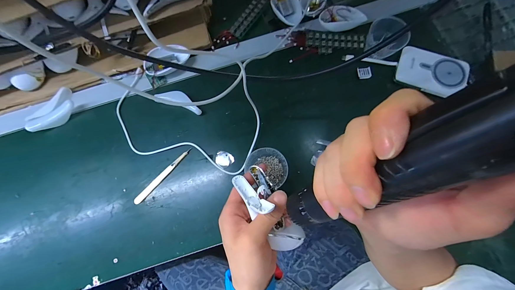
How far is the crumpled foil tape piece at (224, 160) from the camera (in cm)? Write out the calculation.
Edges: (214, 159), (234, 159)
Physical span across the line of sight ≈ 3.4 cm
Span in pixels = 234 - 214 = 20 px
Focal length ≈ 220 px
Depth = focal length * physical span / span in pixels = 220 * 3.4 / 20 = 37.4 cm
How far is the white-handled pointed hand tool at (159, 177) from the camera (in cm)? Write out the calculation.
Edges: (134, 204), (190, 148)
Physical span across the line of sight ≈ 13.6 cm
Span in pixels = sqrt((190 - 134)^2 + (204 - 148)^2) = 79 px
Depth = focal length * physical span / span in pixels = 220 * 13.6 / 79 = 37.9 cm
